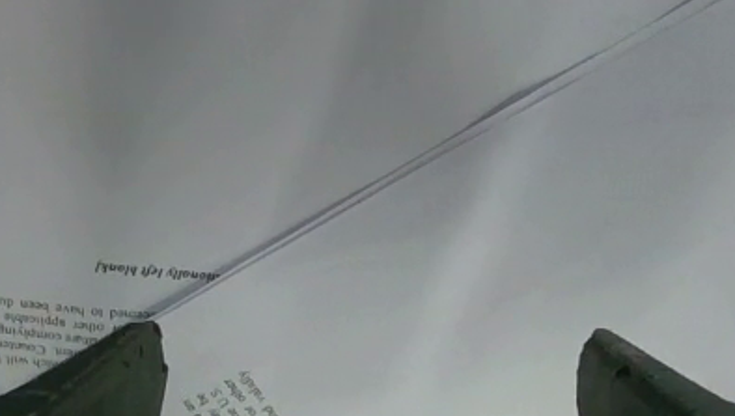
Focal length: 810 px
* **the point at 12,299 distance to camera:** 0.197 m
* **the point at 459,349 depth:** 0.205 m
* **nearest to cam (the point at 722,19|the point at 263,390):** the point at 722,19
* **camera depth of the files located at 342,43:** 0.175 m
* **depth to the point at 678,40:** 0.175 m
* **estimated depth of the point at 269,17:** 0.172 m
